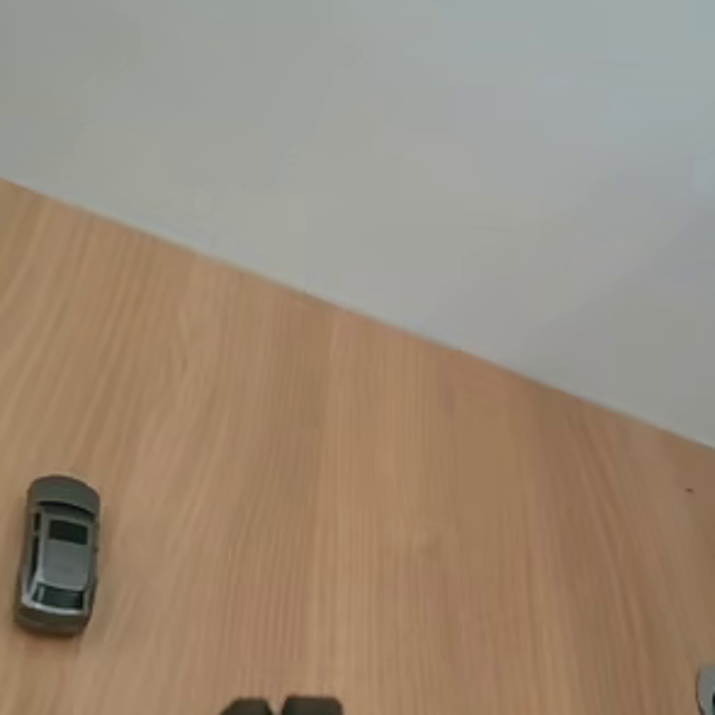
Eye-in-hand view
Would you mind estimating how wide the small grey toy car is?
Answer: 24mm
